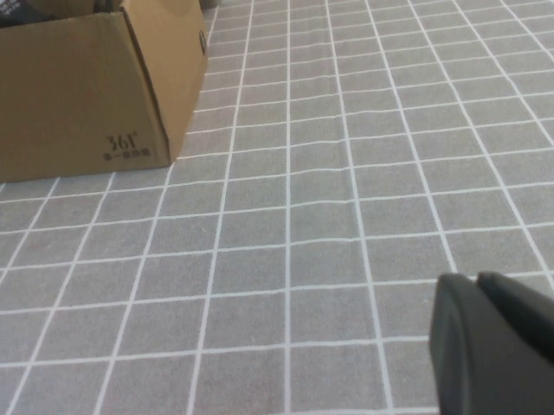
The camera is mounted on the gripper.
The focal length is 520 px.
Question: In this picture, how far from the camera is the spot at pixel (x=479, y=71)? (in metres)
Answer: 0.478

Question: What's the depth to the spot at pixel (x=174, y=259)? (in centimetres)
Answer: 34.1

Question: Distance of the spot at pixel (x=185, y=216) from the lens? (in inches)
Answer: 14.7

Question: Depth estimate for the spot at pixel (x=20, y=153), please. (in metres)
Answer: 0.423

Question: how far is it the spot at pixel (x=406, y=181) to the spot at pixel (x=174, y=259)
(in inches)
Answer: 6.7

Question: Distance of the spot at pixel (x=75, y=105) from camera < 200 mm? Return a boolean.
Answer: false

